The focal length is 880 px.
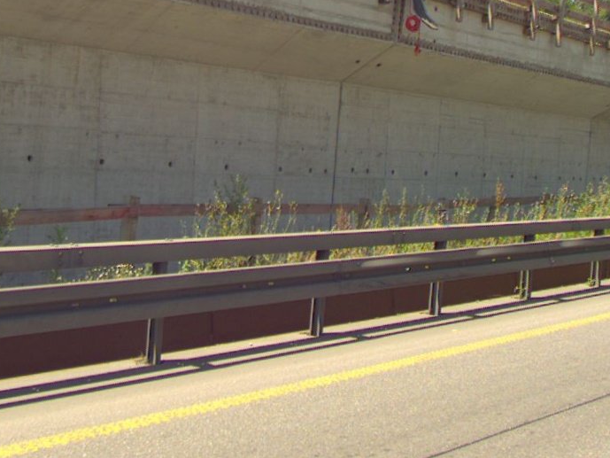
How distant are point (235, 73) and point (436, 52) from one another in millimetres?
4103

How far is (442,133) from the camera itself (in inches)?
689

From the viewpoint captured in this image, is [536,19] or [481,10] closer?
[481,10]

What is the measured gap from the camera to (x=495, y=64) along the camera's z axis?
17.0m

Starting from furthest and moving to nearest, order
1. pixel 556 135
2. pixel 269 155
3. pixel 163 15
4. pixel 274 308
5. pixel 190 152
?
pixel 556 135 → pixel 269 155 → pixel 190 152 → pixel 163 15 → pixel 274 308

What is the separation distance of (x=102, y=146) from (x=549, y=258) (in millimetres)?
5676

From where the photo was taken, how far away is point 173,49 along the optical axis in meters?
11.9

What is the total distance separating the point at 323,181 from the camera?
1481 cm

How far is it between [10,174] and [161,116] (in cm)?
250

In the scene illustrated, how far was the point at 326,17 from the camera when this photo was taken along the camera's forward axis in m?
13.0

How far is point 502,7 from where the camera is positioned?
16.8 meters

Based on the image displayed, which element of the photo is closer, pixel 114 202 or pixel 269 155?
pixel 114 202

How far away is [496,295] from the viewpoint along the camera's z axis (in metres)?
12.2

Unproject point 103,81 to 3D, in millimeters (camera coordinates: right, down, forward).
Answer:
(-2643, -1851, 11195)

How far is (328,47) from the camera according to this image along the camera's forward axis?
13.6 m

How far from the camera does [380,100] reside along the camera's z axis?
624 inches

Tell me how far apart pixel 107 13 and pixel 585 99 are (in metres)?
13.8

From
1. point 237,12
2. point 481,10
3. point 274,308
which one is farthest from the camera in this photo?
point 481,10

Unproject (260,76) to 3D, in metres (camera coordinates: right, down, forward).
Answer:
(-0.70, -2.25, 13.46)

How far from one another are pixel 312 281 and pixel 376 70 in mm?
8050

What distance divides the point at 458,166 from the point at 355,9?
545cm

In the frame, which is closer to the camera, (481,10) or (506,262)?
(506,262)

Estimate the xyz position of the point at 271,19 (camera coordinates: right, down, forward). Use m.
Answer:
(-0.48, -2.80, 12.13)
